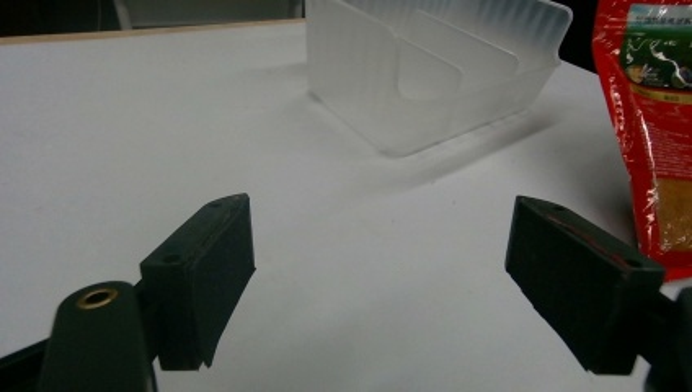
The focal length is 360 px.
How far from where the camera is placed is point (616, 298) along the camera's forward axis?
6.7 cm

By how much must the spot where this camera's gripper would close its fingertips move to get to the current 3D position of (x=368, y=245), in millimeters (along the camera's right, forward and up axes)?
(3, 96, -22)

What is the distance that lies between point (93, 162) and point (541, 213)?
256 millimetres

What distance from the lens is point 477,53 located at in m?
0.318

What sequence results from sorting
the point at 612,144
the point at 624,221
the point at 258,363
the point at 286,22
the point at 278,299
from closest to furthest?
the point at 258,363 → the point at 278,299 → the point at 624,221 → the point at 612,144 → the point at 286,22

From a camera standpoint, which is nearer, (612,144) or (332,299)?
(332,299)

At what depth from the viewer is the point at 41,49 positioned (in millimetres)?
322

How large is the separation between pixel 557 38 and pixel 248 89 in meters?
0.300

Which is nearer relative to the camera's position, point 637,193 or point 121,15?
point 637,193

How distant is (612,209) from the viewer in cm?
27.0

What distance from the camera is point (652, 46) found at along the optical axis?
25.1 cm

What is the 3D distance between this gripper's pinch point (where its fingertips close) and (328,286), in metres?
0.084

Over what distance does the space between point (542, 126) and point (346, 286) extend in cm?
28.2

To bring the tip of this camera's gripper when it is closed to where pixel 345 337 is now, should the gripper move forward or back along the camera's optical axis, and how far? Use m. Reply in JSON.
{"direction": "forward", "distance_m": 0.053}

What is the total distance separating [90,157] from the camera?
9.09 inches

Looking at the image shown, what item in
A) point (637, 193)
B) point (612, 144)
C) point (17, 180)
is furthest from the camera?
point (612, 144)

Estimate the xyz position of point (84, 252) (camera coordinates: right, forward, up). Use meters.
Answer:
(-0.134, 0.180, -0.029)

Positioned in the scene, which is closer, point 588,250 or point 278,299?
point 588,250

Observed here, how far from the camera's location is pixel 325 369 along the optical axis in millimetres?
154

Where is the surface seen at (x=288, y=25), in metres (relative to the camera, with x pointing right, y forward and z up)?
(-0.076, 0.463, 0.224)

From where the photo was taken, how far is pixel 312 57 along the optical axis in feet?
0.985

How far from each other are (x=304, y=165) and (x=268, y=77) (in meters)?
0.138

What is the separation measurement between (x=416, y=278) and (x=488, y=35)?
32.0cm

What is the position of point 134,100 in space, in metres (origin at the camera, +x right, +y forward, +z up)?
(-0.172, 0.285, 0.078)

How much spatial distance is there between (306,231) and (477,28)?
1.085 feet

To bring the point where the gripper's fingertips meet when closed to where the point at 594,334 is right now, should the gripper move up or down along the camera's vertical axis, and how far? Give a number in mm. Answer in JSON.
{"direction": "down", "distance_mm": 21}

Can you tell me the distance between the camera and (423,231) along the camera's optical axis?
0.737 feet
